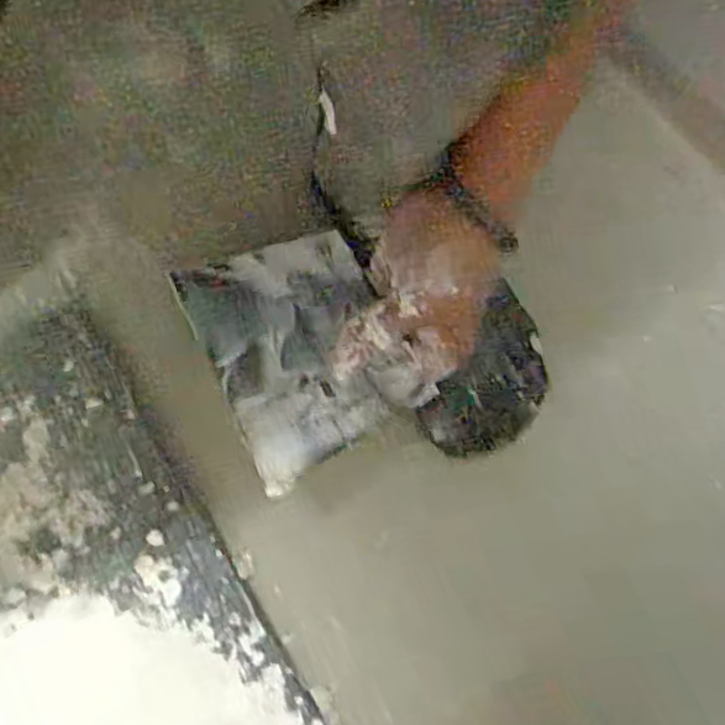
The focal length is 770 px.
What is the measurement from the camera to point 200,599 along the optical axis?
0.412 m

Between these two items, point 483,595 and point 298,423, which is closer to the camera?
point 298,423

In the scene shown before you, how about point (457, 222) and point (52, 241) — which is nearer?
point (457, 222)

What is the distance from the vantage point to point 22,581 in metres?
0.414

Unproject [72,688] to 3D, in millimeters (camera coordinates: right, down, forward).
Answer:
(-150, 169, 397)

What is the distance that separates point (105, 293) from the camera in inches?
19.59

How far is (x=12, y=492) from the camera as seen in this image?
1.415ft

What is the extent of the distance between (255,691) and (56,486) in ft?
0.520

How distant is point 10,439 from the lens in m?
0.443

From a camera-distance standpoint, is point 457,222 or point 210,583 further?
point 210,583

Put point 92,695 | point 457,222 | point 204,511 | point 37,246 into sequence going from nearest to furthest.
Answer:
point 457,222 < point 92,695 < point 204,511 < point 37,246

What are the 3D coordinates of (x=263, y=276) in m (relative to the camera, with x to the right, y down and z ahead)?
(-0.056, -0.049, 0.433)

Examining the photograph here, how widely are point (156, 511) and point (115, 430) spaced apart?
0.181 ft

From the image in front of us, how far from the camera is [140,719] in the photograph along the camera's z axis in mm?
393

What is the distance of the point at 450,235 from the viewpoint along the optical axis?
365mm

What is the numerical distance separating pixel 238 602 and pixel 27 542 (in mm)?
121

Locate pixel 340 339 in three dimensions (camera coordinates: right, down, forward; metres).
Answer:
(-0.011, -0.012, 0.393)

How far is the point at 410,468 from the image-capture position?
18.10 inches

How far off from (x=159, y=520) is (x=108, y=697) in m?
0.092

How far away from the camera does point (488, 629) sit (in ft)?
1.403

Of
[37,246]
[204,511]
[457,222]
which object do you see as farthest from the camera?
[37,246]

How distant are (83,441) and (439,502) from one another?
209 millimetres

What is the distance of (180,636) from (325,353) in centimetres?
16.9
